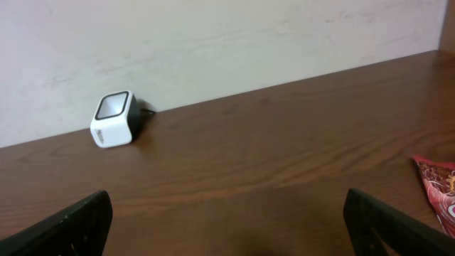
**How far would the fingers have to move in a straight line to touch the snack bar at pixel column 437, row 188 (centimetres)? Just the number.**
29.0

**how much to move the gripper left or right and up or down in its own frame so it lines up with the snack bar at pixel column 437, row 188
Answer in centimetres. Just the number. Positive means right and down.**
[23.7, 9.8]

